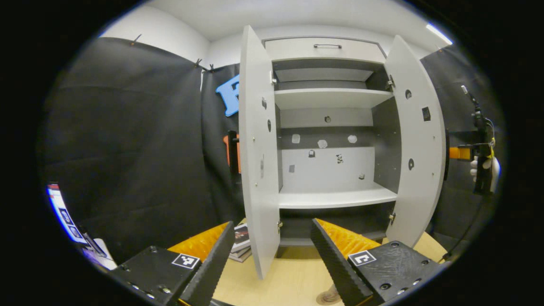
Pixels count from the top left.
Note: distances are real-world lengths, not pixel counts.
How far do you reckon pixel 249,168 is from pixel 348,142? 24.0 inches.
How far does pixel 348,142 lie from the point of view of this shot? 27.3 inches.
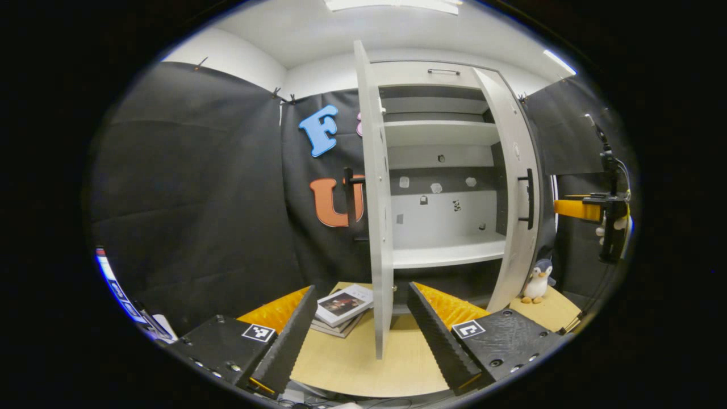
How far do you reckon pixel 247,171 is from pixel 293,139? 15.4 inches.
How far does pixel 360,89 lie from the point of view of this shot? 8.4 inches.
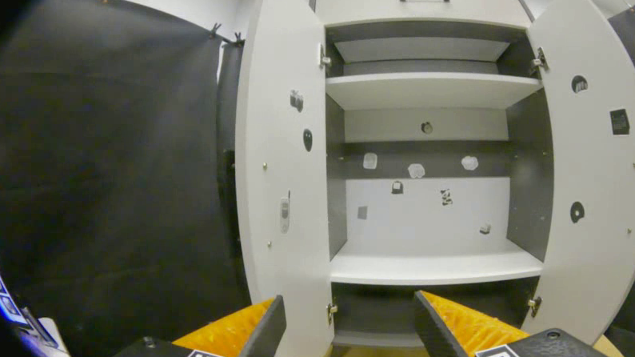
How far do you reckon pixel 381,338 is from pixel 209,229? 33.0 inches.
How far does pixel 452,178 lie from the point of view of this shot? 25.2 inches.
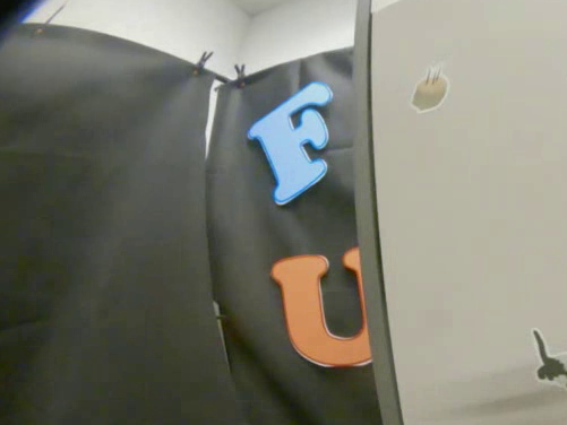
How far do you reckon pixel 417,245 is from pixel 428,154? 3.3 inches.
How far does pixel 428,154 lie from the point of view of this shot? 10.6 inches.
